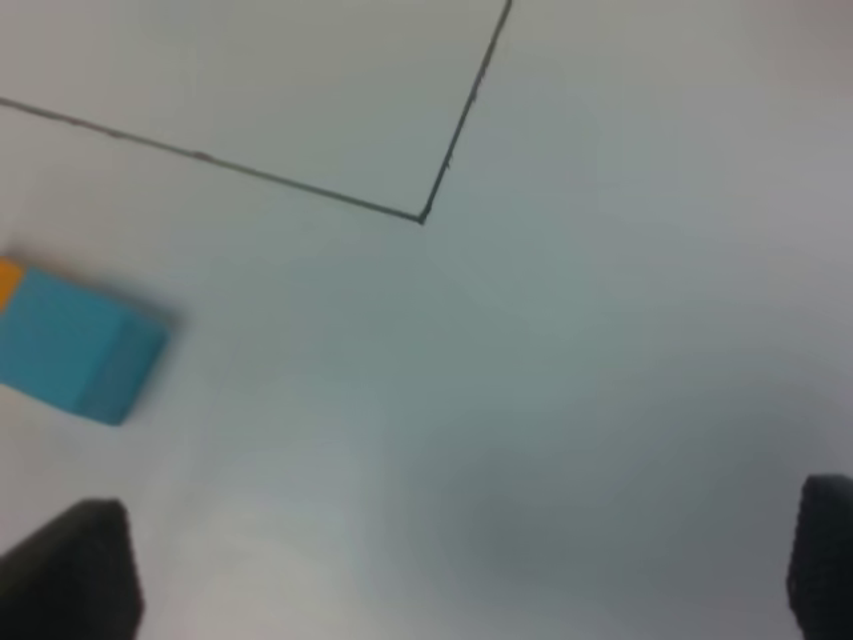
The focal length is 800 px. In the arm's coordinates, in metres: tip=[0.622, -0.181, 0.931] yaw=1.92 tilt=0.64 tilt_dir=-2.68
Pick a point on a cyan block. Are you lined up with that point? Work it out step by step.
Cyan block: at (73, 344)
Where the gripper would land if lowered straight down: (474, 529)
Offset right in the image ≈ -0.128 m
Offset up in the image ≈ 0.060 m
Image right, in the arm's axes = (cos(yaw), sin(yaw)) = (cos(1.92), sin(1.92)) = (-0.342, 0.940)
Image up, in the arm's axes = (-sin(yaw), cos(yaw)) = (-0.940, -0.342)
Move = offset right × image right + offset up × image up = -0.128 × (-0.342, 0.940) + 0.060 × (-0.940, -0.342) = (-0.013, -0.141) m
Target = tip + move = (0.622, -0.181) + (-0.013, -0.141) = (0.609, -0.322) m
Length of the move = √((-0.013)² + (-0.141)²) = 0.142 m
Lined up (within 0.02 m)? 0.142 ≥ 0.02, so no
